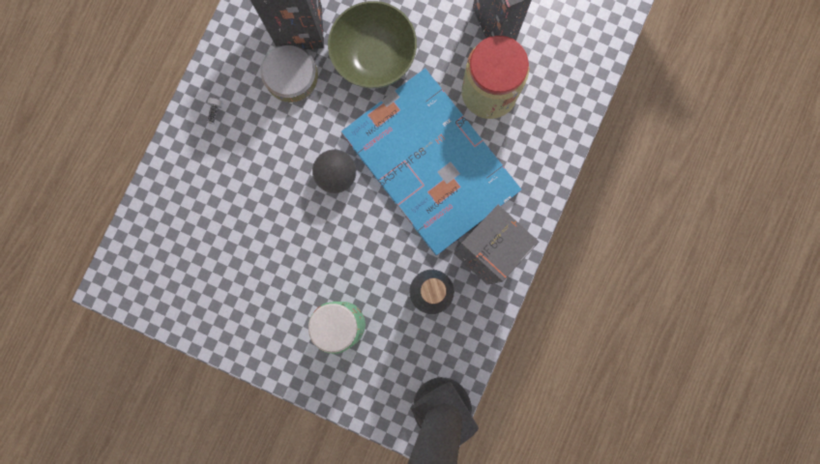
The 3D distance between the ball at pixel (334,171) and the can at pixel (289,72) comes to 178 mm.
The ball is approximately 64 mm in width.
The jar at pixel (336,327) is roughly 79 mm across.
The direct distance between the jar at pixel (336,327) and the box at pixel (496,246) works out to 241 mm.
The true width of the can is 90 mm.
